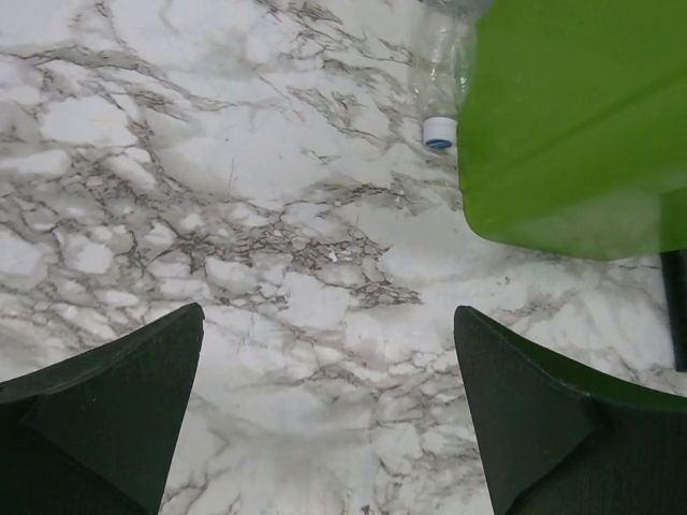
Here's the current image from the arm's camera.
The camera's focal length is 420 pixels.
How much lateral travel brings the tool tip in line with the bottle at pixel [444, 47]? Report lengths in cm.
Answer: My estimate is 11.3 centimetres to the right.
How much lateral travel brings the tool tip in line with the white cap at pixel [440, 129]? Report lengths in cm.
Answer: My estimate is 9.4 centimetres to the right.
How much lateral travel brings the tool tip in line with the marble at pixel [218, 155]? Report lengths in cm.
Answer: My estimate is 9.3 centimetres to the left.
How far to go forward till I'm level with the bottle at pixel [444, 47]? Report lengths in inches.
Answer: The bottle at pixel [444, 47]: 15.2 inches.
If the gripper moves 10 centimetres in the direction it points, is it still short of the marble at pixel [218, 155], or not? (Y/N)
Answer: Y
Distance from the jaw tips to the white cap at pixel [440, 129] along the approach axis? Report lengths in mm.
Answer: Approximately 263 millimetres.
